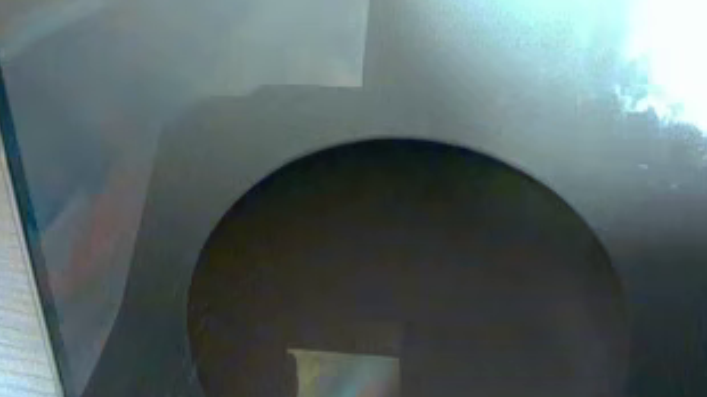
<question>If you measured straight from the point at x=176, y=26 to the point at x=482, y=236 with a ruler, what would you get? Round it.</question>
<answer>About 4 centimetres.</answer>
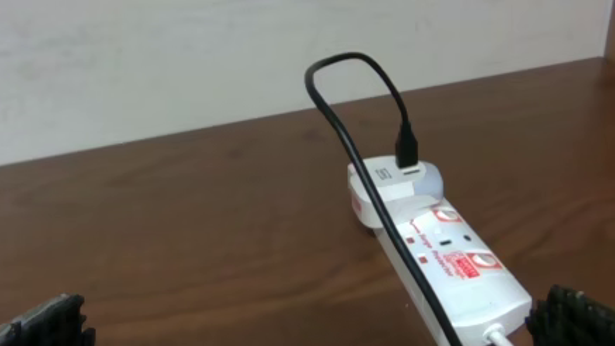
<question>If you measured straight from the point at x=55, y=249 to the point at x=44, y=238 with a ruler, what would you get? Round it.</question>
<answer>About 3 centimetres.</answer>
